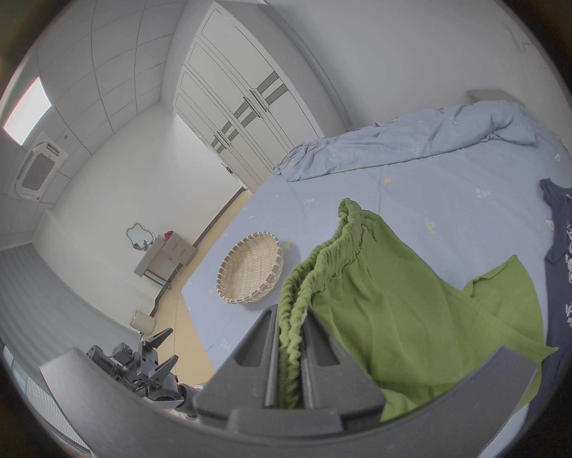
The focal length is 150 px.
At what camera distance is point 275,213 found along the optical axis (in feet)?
2.570

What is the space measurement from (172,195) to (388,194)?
153.44 inches

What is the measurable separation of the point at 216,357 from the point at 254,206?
0.866 metres

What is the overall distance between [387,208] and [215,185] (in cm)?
385.7

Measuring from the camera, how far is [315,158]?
85.0 centimetres

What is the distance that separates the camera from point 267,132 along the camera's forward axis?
1338 mm

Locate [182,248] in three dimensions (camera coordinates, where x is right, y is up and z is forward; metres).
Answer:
(-2.241, -0.431, 2.948)

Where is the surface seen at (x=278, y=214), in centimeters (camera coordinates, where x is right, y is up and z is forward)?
(-3.7, 7.1, 76.1)

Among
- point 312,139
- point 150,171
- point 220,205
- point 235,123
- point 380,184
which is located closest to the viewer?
point 380,184

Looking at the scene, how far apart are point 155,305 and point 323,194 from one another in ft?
14.409

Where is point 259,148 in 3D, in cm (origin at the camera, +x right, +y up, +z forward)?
(-29.1, 88.2, 158.6)

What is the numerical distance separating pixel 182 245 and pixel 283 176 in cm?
299.0

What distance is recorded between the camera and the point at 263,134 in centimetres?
137.8

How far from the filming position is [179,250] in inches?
113.06

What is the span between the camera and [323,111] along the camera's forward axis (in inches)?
42.72

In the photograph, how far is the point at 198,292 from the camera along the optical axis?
757 mm

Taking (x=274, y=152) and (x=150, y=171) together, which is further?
(x=150, y=171)

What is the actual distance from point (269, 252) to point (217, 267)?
406 millimetres

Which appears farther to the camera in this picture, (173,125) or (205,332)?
(173,125)

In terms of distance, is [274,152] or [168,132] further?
[168,132]

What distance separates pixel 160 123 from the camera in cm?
240.3

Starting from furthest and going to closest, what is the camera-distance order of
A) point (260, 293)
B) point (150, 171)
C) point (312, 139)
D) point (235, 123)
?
1. point (150, 171)
2. point (235, 123)
3. point (312, 139)
4. point (260, 293)

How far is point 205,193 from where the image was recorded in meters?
3.426
